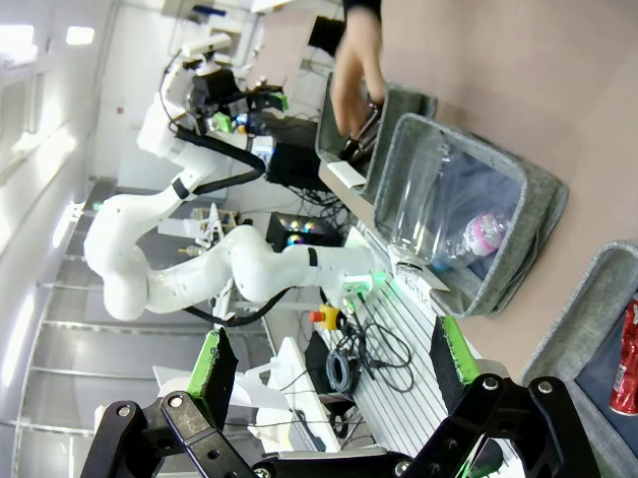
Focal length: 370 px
(1) How far does pixel <580, 402> lie from the point of view of this shot? Round it.
Solution: 14 inches
(2) Pixel <598, 324> — depth? Round it.
Solution: 13 inches
(3) the depth at pixel <473, 172>? Round it.
Solution: 22 inches
